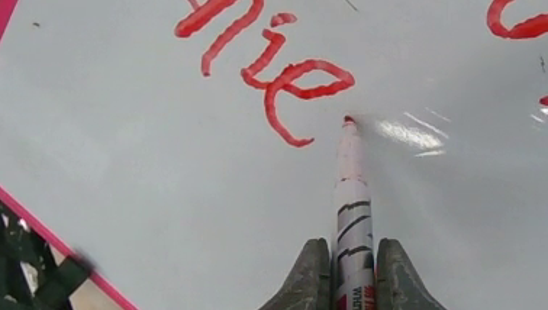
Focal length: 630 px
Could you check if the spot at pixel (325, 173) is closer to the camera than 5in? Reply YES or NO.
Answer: NO.
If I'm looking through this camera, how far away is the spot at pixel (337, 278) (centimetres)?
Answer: Approx. 11.6cm.
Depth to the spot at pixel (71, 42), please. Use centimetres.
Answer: Approx. 22.9cm.
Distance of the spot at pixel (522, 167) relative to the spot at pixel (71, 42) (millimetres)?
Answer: Approx. 156mm.
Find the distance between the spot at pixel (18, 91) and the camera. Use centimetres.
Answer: Approx. 25.5cm.
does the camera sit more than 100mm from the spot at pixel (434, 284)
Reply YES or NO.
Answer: YES.
